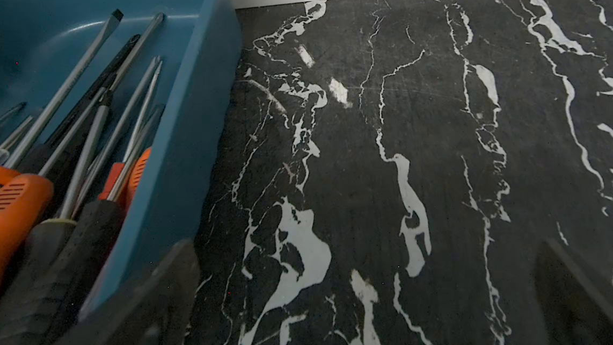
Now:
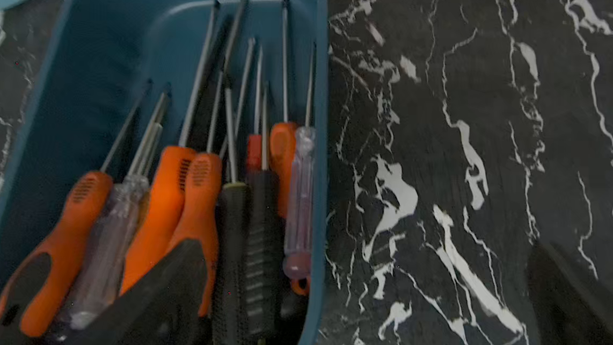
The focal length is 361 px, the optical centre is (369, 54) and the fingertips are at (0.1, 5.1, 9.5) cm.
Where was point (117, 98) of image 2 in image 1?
out of view
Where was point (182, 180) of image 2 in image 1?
out of view
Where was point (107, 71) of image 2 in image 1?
out of view
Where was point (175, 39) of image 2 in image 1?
[65, 56]
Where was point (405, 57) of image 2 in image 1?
[336, 79]
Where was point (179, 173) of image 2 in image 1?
out of view
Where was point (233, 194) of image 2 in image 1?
[48, 231]
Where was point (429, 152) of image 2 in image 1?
[353, 195]
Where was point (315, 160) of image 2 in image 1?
[170, 186]
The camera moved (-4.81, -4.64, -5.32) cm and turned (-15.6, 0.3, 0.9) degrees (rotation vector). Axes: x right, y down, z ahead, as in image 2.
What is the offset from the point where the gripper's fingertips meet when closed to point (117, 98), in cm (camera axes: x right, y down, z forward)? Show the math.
In image 1: out of view, so can't triangulate
Estimated depth ~ 25.5 cm
Right of the camera ~ -17.7 cm
Down from the camera ~ 2.9 cm
Offset = (right, down, depth) - fingertips = (-17.7, 2.9, 25.5) - (0.1, 5.1, 9.5) = (-17.8, -2.2, 16.0) cm
Is that point where the fingertips would close? no
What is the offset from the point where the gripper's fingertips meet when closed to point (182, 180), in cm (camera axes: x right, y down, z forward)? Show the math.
In image 1: out of view, so can't triangulate
Estimated depth ~ 20.7 cm
Right of the camera ~ -10.7 cm
Down from the camera ~ 6.7 cm
Offset = (right, down, depth) - fingertips = (-10.7, 6.7, 20.7) - (0.1, 5.1, 9.5) = (-10.8, 1.6, 11.2) cm
Is that point where the fingertips would close? no
